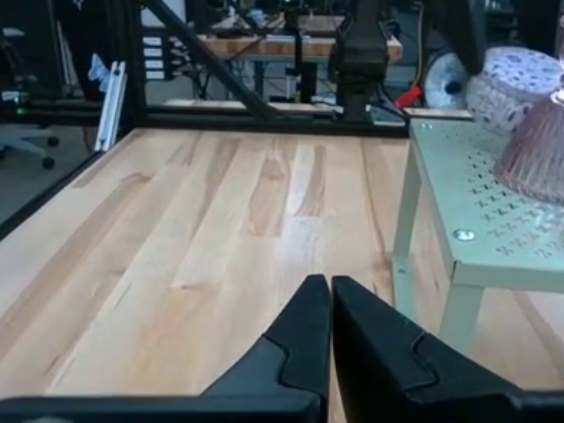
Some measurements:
In camera coordinates, the perforated stand located at <554, 245> has a depth of 204 millimetres.
The camera is separated from point <317, 172> by 620 millimetres.
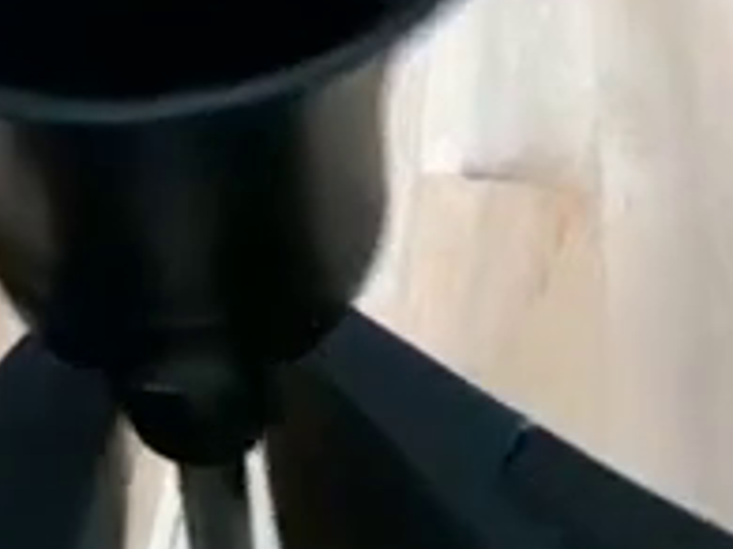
In camera coordinates, point <561, 69> has a depth of 340 millimetres.
The camera is separated from point <456, 129> by 325 millimetres.
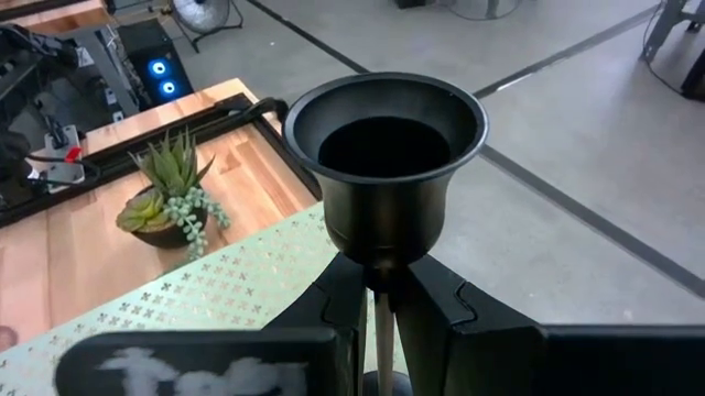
In camera coordinates, the black slim-stemmed candle stick holder located at <384, 143> has a depth of 94 millimetres.
The camera is separated from point <410, 110> by 90 millimetres.
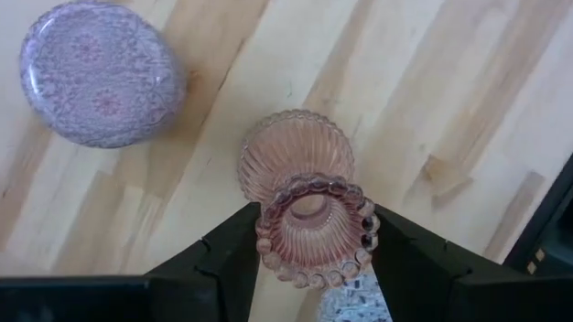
In camera coordinates, the lavender holder located at <100, 74> has a depth of 121 millimetres.
The camera is separated from point <176, 41> by 162 millimetres.
